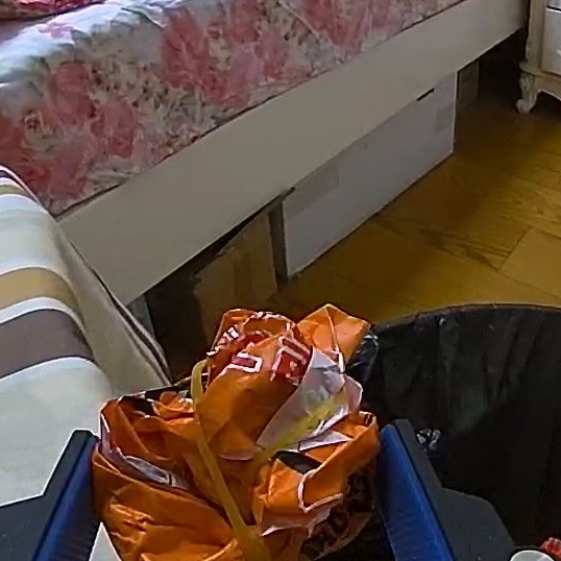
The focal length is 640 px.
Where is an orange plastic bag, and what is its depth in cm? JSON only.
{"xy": [233, 477], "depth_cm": 10.1}
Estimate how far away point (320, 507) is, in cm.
9.6
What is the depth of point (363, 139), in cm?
118.8
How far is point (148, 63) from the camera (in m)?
0.693
